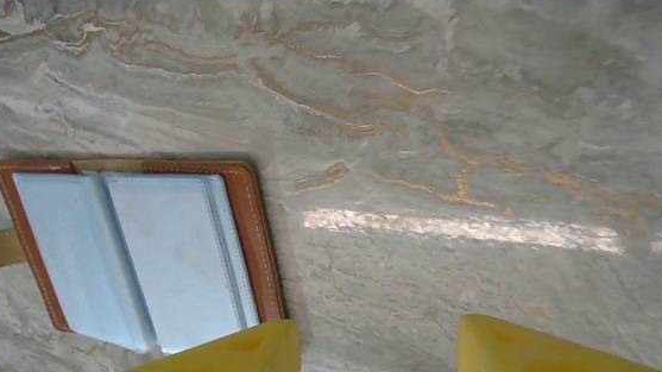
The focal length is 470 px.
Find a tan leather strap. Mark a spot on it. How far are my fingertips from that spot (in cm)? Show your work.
Where the fingertips would meet: pixel (378, 339), depth ~ 9.3 cm
Tan leather strap: pixel (6, 246), depth ~ 25.1 cm
Ahead = object depth - fingertip depth = 25.1 - 9.3 = 15.8 cm
Right of the fingertips ~ -20.2 cm
Down from the fingertips ~ 1.0 cm
Straight-line distance = sqrt(ahead**2 + right**2 + down**2) = sqrt(15.8**2 + (-20.2)**2 + 1.0**2) = 25.7 cm
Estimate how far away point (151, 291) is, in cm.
21.8
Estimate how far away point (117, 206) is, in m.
0.21
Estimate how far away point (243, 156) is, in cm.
18.6
